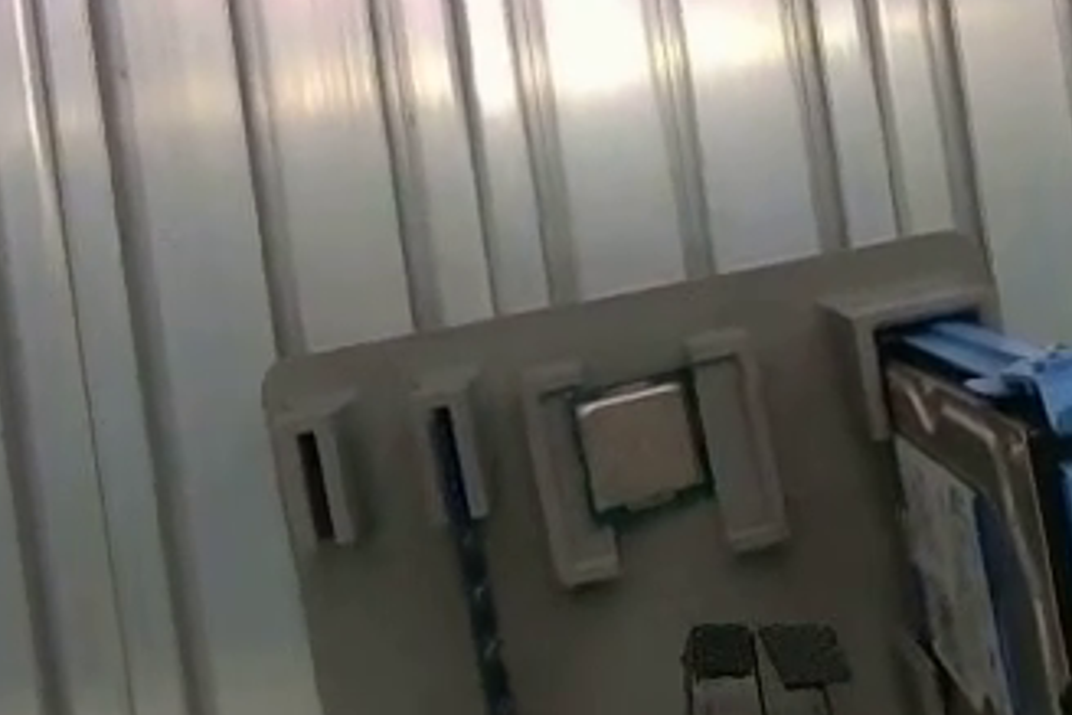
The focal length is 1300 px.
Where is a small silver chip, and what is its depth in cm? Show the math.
Pixel: (635, 448)
Edge pixels: (628, 387), (651, 506)
Span in pixels = sqrt((651 - 628)^2 + (506 - 387)^2) = 121 px
Actual span: about 3.3 cm
Distance from the camera = focal length * actual span / span in pixels = 1300 * 3.3 / 121 = 35.5 cm
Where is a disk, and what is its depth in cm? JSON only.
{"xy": [982, 537], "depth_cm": 26.2}
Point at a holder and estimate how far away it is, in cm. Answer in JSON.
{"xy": [384, 595], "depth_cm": 36.3}
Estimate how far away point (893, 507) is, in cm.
36.4
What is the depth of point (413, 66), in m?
0.376
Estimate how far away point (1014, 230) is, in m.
0.381
